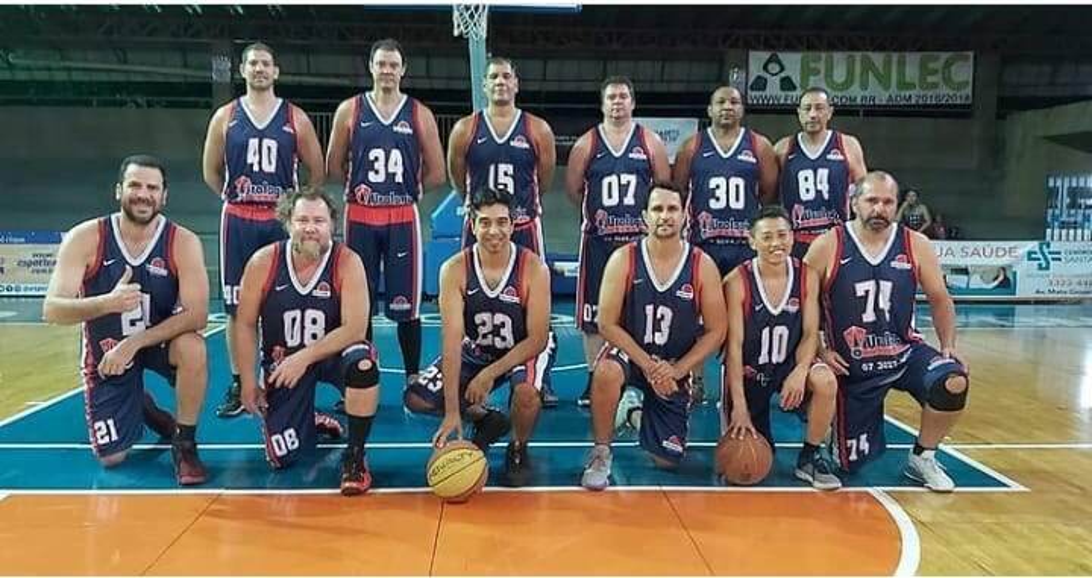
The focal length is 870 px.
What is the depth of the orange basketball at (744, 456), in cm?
359.4
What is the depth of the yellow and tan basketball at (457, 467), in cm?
334.2
